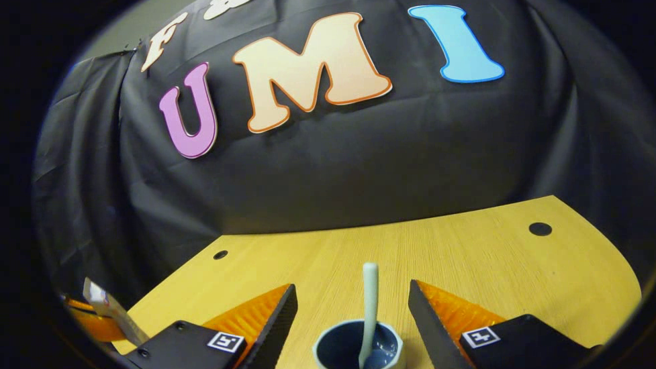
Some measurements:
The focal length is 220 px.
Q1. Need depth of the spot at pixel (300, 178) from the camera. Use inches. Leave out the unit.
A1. 22

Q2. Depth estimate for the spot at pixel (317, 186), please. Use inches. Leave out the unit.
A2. 22

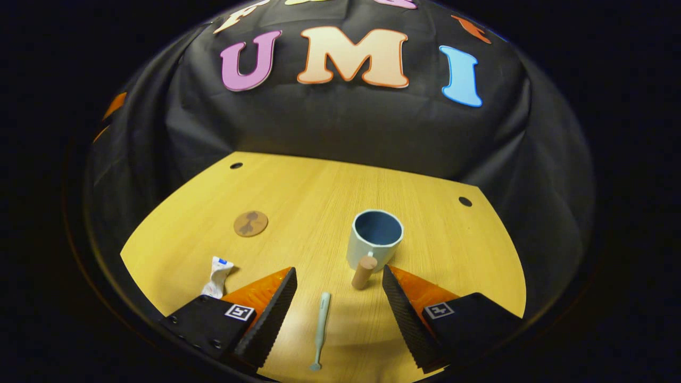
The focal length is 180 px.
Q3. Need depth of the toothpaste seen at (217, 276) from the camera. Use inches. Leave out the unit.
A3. 8

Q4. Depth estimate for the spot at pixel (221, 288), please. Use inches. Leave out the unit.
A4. 8

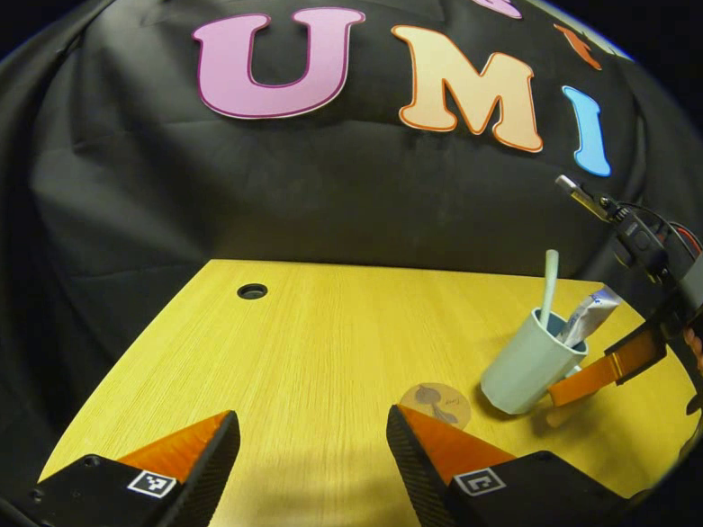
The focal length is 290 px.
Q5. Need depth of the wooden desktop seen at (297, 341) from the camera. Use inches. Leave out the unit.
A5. 14

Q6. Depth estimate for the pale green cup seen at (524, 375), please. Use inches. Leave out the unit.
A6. 9

